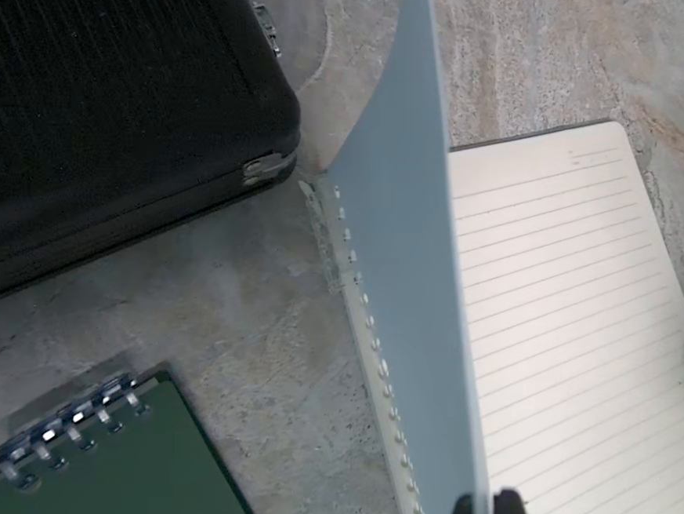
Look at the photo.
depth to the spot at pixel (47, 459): 231 mm
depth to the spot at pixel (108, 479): 232 mm
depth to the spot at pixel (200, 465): 235 mm
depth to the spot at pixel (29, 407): 236 mm
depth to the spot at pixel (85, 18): 201 mm
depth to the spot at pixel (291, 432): 241 mm
